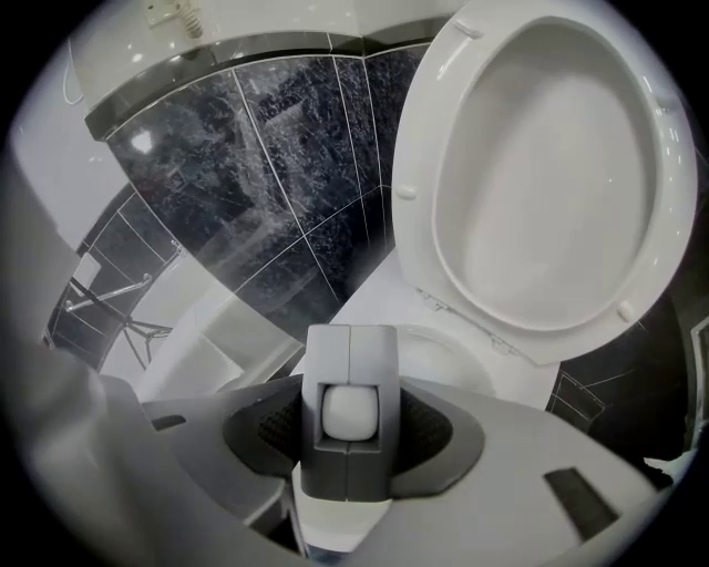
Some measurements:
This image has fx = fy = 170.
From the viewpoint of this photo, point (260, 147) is 24 cm away.
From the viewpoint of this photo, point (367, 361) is 6 cm away.
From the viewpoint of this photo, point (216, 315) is 36 cm away.
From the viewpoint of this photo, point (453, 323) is 26 cm away.
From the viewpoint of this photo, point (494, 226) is 17 cm away.
